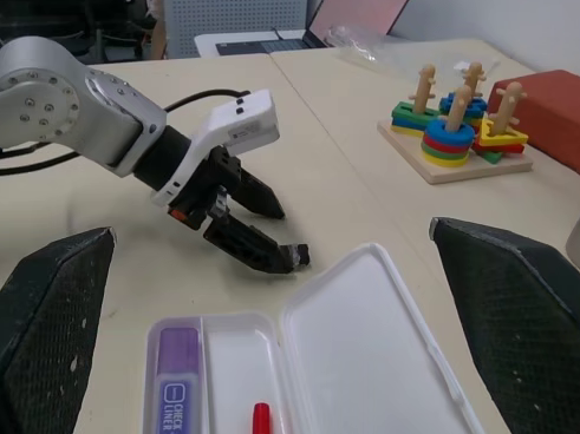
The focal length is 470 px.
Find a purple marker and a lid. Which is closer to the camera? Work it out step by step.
Purple marker: at (177, 380), depth ≈ 29.6 cm
Lid: at (363, 320), depth ≈ 26.5 cm
Depths: 26.5 < 29.6
Closer: lid
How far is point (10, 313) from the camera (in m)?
0.064
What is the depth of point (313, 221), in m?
0.442
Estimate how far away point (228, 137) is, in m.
0.331
